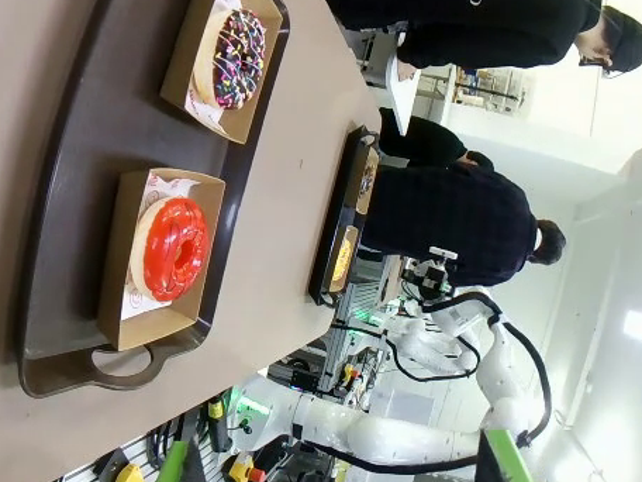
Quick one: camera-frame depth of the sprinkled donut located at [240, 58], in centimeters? 43.5 cm
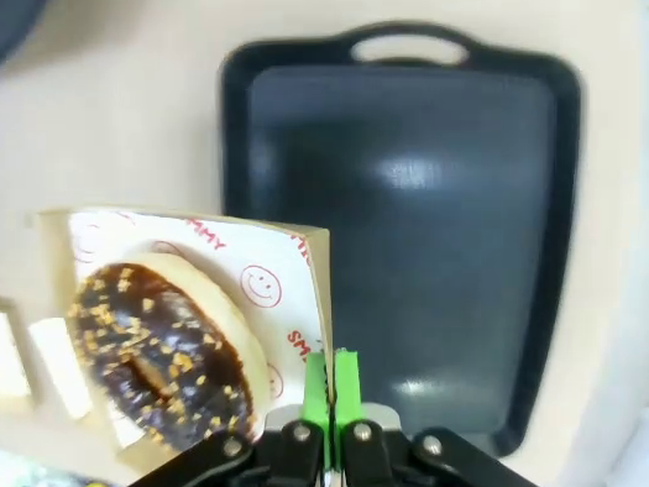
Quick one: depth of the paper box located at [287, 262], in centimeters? 14.5 cm
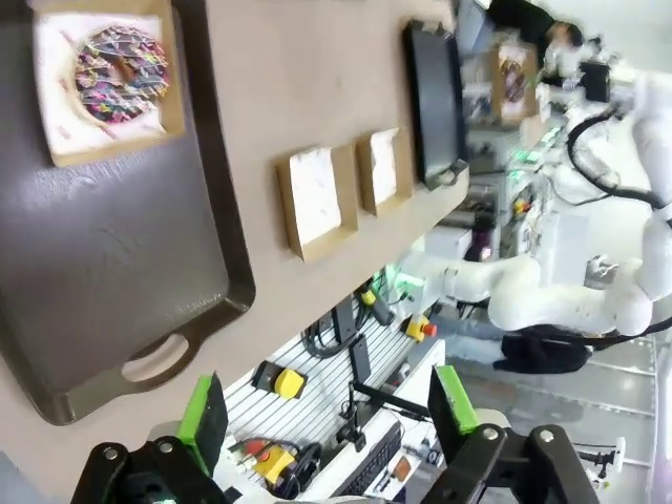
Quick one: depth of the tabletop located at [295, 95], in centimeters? 48.0 cm
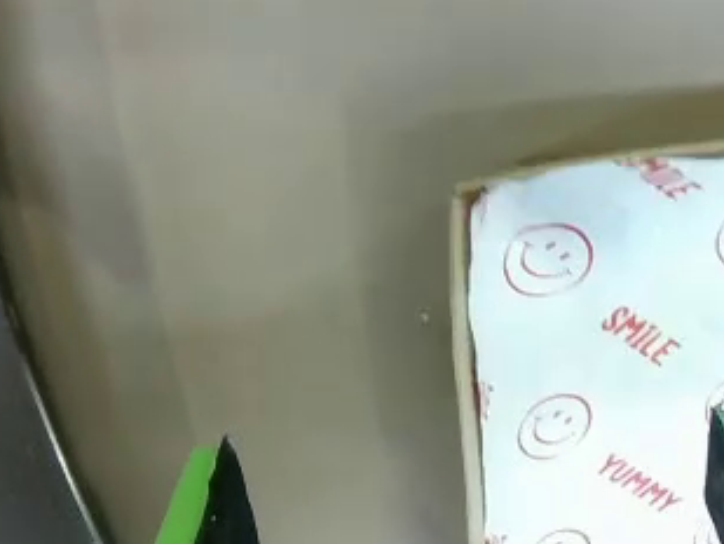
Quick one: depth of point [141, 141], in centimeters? 16.8 cm
